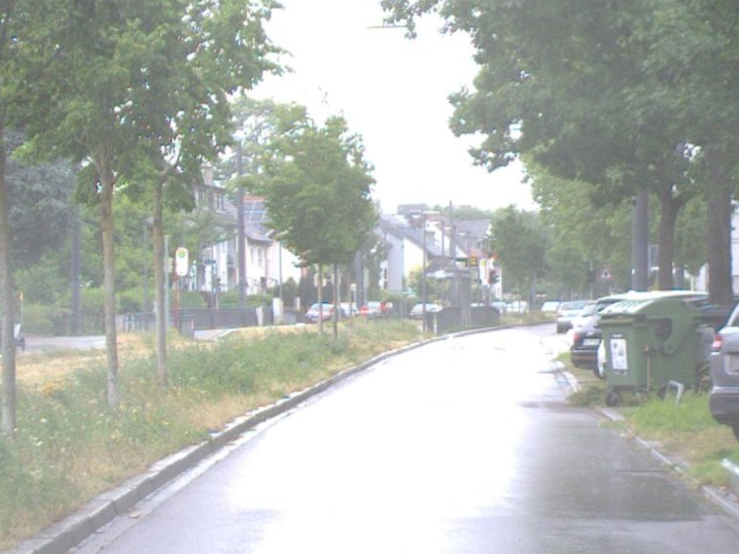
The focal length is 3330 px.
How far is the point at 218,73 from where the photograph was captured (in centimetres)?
3357

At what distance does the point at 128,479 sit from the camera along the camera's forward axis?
2327 centimetres

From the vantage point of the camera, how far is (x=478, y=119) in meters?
73.6

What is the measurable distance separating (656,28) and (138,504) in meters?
25.8

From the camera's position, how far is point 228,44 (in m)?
32.7

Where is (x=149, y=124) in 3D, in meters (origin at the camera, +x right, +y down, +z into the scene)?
(-2.19, -1.51, 33.19)

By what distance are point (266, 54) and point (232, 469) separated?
12486mm

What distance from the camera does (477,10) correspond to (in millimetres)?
44956

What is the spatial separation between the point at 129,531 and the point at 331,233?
5487 centimetres

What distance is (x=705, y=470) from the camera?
2856cm

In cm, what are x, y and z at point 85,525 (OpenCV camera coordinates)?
(-168, 146, 1968)

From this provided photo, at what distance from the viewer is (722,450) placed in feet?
101

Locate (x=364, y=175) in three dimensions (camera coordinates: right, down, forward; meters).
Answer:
(-0.12, -2.26, 74.46)

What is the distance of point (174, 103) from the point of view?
33.3 m

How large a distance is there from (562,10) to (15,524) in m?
26.3

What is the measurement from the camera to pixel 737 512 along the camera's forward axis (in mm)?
23303
